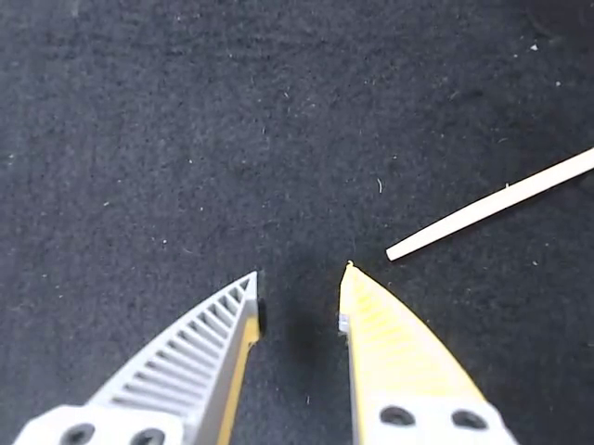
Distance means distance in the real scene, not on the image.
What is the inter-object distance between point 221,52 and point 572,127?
12.3 centimetres

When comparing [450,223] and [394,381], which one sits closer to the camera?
[394,381]

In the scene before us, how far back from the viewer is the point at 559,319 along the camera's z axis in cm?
13.2

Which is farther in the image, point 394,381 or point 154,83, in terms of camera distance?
point 154,83

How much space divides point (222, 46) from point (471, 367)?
13.7 cm

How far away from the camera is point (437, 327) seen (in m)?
0.134

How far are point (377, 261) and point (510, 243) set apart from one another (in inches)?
1.69

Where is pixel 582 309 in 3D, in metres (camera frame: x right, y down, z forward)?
(0.092, 0.029, 0.132)

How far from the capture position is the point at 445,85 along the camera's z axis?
14.6 centimetres

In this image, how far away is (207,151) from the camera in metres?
0.147

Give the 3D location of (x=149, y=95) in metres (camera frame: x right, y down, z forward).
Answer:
(-0.049, -0.044, 0.152)

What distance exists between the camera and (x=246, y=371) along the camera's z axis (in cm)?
13.4

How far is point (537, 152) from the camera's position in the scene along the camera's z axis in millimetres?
140

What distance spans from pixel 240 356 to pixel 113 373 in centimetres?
5.8

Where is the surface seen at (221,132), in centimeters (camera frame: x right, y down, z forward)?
(-2.3, -3.0, 14.8)

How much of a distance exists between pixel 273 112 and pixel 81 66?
0.240ft

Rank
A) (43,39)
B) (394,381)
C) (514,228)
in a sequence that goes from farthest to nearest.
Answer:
(43,39)
(514,228)
(394,381)

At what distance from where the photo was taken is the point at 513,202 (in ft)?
0.453

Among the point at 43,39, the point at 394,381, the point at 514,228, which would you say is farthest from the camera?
the point at 43,39

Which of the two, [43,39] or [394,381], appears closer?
[394,381]

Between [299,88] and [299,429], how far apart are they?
4.43 inches

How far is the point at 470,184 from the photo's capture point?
0.459ft

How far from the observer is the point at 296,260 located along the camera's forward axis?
139 millimetres
